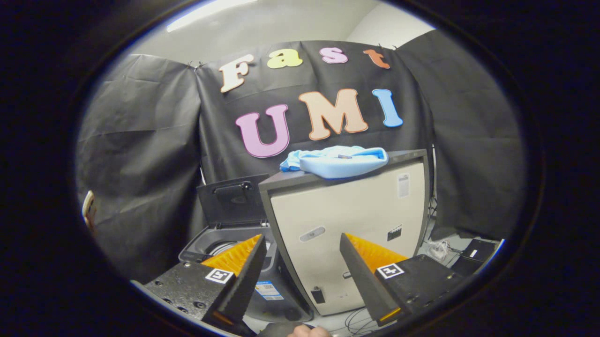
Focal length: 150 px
point-to-point distance the light blue garment at (336, 161)–the washing machine at (225, 243) (centimetres)	60.3
camera range to the light blue garment at (336, 161) (centimetres)	23.9
range to the tall beige cabinet at (356, 220) (centimetres)	27.3
depth diff the point at (375, 114) - the washing machine at (225, 243) (centimetres)	21.4
